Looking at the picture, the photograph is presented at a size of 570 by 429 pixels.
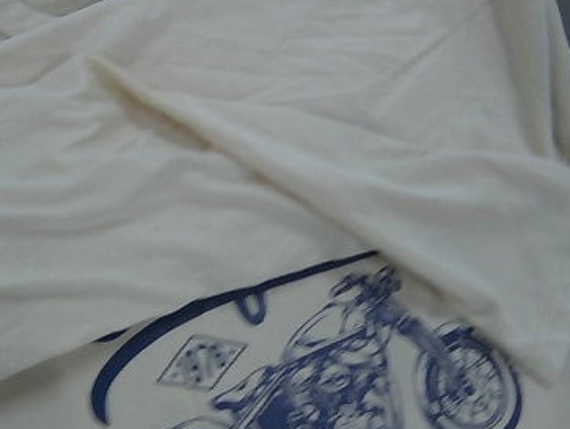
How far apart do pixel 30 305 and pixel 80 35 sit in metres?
0.13

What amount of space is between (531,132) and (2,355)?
281 mm

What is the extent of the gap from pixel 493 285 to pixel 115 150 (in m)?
0.19

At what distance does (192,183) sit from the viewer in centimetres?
32.3

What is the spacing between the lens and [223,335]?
31.3 centimetres

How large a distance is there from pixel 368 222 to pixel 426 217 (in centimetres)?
3.0

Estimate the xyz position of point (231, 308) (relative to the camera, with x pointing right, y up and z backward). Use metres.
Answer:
(-0.023, -0.041, -0.317)

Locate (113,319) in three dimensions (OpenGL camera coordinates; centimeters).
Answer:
(-7.0, -4.3, -29.6)

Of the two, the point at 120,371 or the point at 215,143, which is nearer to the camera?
the point at 120,371

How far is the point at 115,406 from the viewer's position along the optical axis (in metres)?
0.29

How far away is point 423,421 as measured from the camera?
0.33 metres

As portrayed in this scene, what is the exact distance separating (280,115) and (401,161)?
2.47 inches

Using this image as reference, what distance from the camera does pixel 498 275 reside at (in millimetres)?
359

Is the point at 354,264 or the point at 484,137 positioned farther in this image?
the point at 484,137

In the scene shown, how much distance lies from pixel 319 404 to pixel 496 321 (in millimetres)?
95

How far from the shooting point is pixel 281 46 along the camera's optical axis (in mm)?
362

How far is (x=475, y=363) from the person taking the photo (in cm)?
34.5

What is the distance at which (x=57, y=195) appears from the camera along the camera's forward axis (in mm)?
301

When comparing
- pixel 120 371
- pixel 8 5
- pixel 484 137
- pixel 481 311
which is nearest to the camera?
pixel 120 371

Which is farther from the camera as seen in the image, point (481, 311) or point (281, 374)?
point (481, 311)

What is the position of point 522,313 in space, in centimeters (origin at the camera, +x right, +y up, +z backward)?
(11.2, -4.7, -35.6)

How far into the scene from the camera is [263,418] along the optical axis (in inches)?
12.18

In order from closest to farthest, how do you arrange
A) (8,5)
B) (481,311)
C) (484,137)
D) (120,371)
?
(120,371) < (8,5) < (481,311) < (484,137)
